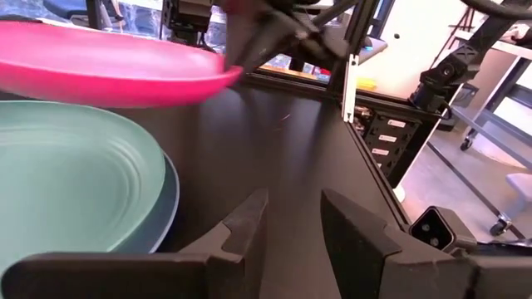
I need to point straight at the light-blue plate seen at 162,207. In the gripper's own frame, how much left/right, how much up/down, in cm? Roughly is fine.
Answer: The alignment correction needed for the light-blue plate seen at 162,207 in the gripper frame is 11 centimetres left and 7 centimetres down.
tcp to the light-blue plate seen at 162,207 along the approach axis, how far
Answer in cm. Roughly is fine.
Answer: In the pointing direction, the distance still to close between the jaws and the light-blue plate seen at 162,207 is 11 centimetres.
